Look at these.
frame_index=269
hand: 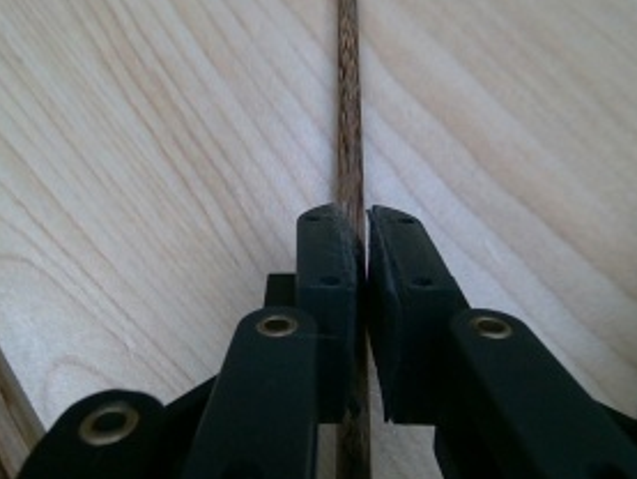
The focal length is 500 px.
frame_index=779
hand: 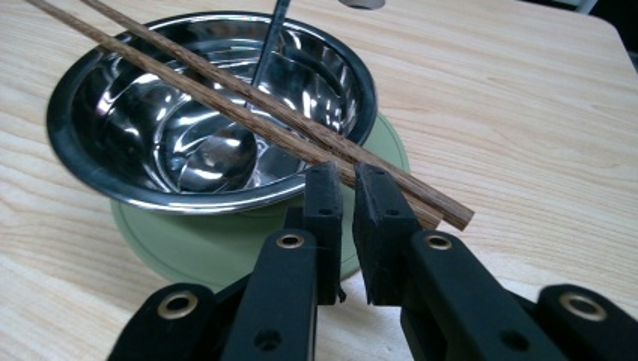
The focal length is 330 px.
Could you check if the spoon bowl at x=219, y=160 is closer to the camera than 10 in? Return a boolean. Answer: true
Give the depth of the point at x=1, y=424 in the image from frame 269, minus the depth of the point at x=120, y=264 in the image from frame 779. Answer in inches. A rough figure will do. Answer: -2 in
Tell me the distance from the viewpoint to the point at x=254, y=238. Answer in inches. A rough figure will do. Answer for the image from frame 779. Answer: 6 in
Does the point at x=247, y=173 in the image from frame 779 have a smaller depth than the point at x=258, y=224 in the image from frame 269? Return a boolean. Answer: false
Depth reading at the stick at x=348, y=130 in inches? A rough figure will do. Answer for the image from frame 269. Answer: 5 in
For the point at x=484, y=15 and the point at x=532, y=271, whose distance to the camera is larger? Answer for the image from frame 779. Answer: the point at x=484, y=15
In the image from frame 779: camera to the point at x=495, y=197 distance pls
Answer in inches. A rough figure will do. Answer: 7 in
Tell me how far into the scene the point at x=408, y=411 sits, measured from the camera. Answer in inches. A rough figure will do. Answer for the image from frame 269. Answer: 3 in
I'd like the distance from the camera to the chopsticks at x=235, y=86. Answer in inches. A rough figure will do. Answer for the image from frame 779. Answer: 6 in
